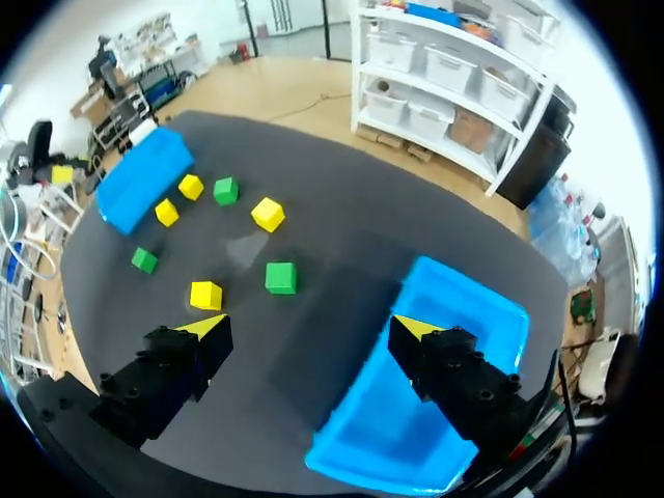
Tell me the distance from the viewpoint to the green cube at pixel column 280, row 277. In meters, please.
0.235 meters
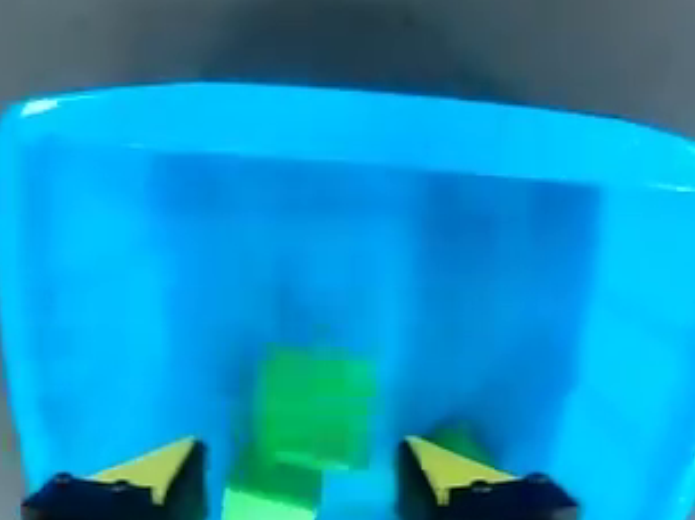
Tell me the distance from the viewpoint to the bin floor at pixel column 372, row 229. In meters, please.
0.145 meters
